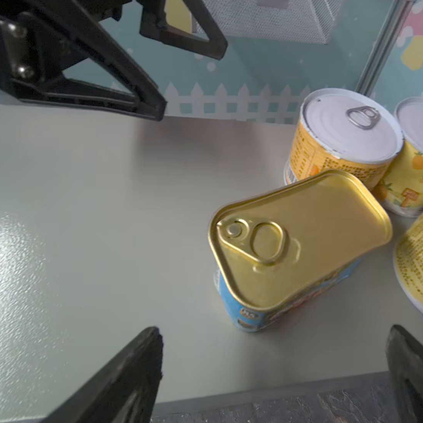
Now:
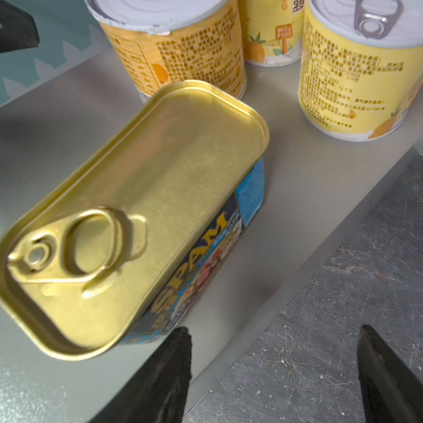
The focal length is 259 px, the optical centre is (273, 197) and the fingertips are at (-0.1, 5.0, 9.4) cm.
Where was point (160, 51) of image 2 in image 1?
[324, 162]
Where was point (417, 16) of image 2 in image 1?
out of view
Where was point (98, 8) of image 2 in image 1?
[305, 117]
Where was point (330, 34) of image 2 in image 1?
out of view
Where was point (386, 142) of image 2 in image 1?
out of view
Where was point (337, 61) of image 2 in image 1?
out of view
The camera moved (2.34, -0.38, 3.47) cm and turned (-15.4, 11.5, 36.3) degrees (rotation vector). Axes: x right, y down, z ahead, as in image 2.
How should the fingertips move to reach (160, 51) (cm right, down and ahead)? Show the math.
Same point in image 1: (324, 162)
Lens distortion: small
Without the rotation = (324, 162) rotated by (15.4, -11.5, -36.3) degrees = (221, 82)
Disparity in x = 221 - 160 = 61 px
Pixels from centre = 221 - 273 = -52 px
Depth = (focal length * move right - pixels from centre * move ahead) / disparity = (259 * 2.34 - (-52) * 3.47) / 61 = (606.06 - (-180.44)) / 61 = 786.5 / 61 = 12.9 cm
Right of the camera: about -5.7 cm
Down from the camera: about -6.8 cm
From the fingertips = (right, down, depth) - fingertips = (-5.7, -6.8, 12.9) - (-0.1, 5.0, 9.4) = (-5.6, -11.8, 3.5) cm
Between the fingers? no
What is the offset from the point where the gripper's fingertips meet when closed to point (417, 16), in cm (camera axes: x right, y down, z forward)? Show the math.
Same point in image 1: out of view, so can't triangulate
Estimated depth: about 11.7 cm
Right of the camera: about 6.5 cm
Down from the camera: about -7.7 cm
From the fingertips = (right, down, depth) - fingertips = (6.5, -7.7, 11.7) - (-0.1, 5.0, 9.4) = (6.6, -12.7, 2.3) cm
Between the fingers? no
